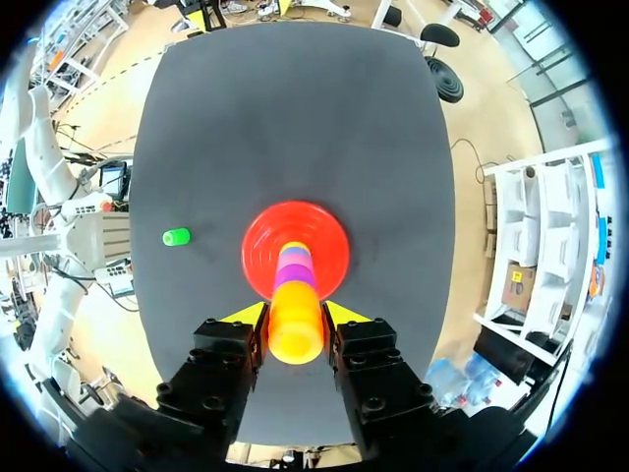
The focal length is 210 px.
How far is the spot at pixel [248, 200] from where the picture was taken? 33.3 cm.
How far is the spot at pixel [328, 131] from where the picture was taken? 32.7 cm.
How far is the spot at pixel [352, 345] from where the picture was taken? 7.4 cm.
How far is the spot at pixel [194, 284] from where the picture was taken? 33.8 cm.
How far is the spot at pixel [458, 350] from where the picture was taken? 109.1 cm.
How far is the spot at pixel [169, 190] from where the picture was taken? 33.1 cm.
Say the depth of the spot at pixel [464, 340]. 108.8 cm.
